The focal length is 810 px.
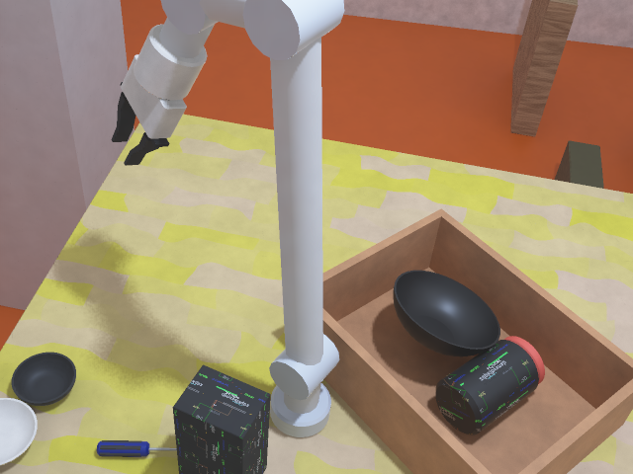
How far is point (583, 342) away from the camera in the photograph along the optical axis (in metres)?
1.137

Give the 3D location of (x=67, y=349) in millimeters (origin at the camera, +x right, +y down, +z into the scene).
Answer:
(-366, 165, 1185)

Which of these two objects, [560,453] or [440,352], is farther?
[440,352]

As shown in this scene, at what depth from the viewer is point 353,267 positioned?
1.187m

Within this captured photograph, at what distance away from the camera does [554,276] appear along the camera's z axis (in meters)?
1.365

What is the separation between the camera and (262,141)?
157.2cm

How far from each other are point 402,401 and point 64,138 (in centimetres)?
119.6

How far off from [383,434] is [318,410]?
0.095 m

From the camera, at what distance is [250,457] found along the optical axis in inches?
38.16

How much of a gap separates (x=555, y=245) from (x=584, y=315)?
16.1 cm

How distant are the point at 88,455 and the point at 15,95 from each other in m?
1.050

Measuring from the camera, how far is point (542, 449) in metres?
1.116

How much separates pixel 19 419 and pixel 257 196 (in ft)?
1.875

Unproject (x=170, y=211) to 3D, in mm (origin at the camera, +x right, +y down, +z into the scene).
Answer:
(-255, -44, 1411)

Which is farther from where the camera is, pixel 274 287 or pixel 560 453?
pixel 274 287

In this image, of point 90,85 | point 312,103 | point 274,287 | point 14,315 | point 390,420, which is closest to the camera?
point 312,103

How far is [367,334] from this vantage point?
124.1cm

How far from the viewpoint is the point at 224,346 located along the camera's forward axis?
3.968 feet

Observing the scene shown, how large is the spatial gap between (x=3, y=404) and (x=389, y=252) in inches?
23.18

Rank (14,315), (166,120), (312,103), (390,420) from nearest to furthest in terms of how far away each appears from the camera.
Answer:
(312,103)
(166,120)
(390,420)
(14,315)

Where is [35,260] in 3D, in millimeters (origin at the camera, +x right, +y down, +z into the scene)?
(-775, 64, 2219)

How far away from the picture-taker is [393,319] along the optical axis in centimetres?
126.6

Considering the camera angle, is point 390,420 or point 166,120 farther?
point 390,420
